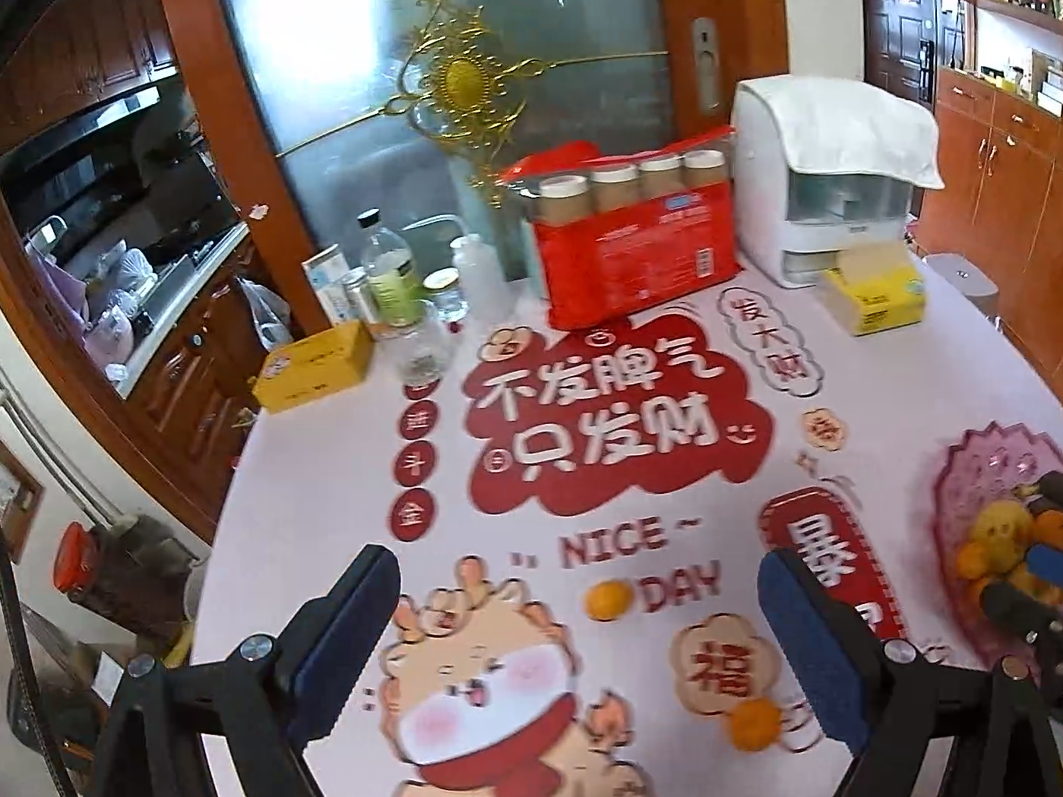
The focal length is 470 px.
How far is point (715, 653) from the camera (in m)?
0.32
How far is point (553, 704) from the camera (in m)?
0.31
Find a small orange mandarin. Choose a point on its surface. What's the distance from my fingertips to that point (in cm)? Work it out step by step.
Where the fingertips would meet: pixel (572, 545), depth ≈ 13.1 cm
Small orange mandarin: pixel (608, 600), depth ≈ 34.2 cm
Ahead = object depth - fingertip depth = 34.2 - 13.1 = 21.1 cm
Right of the fingertips ≈ 2.7 cm
Down from the fingertips ≈ 10.2 cm
Total distance = √(ahead² + right² + down²) = √(21.1² + 2.7² + 10.2²) = 23.6 cm
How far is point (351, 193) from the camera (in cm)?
59.1
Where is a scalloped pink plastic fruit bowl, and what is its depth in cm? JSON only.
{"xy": [956, 469], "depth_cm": 31.4}
